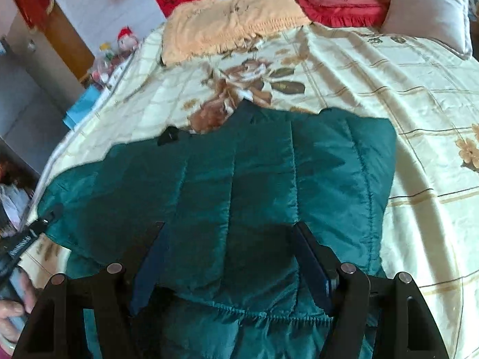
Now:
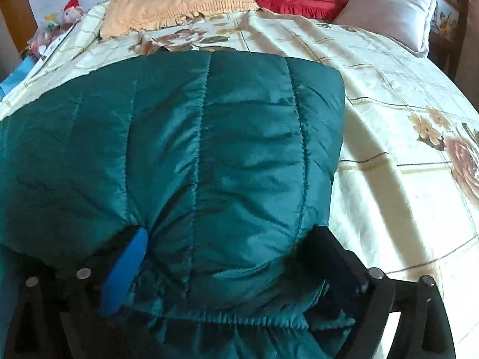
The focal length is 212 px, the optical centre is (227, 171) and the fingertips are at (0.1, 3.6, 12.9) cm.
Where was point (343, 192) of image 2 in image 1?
[395, 223]
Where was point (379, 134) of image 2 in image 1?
[427, 167]
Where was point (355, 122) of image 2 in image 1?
[406, 160]
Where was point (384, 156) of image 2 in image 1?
[428, 192]
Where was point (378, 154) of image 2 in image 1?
[423, 190]
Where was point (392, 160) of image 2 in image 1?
[434, 195]
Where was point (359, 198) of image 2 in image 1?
[406, 227]
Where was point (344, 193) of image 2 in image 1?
[395, 224]
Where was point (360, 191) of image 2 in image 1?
[408, 222]
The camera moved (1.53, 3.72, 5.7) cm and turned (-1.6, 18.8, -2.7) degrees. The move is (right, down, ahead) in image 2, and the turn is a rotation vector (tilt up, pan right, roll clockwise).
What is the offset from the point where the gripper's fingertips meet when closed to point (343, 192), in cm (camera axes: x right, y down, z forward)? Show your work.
Same point in image 1: (395, 223)
Lens distortion: too large to triangulate
Depth by eye ≈ 14.3 cm
Right of the camera ≈ 8.9 cm
Down from the camera ≈ 1.6 cm
From the fingertips = (right, down, depth) − fingertips = (8.9, 1.6, 14.3) − (0.1, 3.6, 12.9) = (8.8, -2.0, 1.4) cm
Would closing now pinch that exact spot? no
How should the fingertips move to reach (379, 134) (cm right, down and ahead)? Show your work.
Same point in image 1: (427, 167)
Lens distortion: too large to triangulate
Depth by eye ≈ 17.2 cm
Right of the camera ≈ 15.5 cm
Down from the camera ≈ -3.7 cm
From the fingertips = (right, down, depth) − fingertips = (15.5, -3.7, 17.2) − (0.1, 3.6, 12.9) = (15.4, -7.3, 4.3) cm
Would closing now pinch that exact spot? no
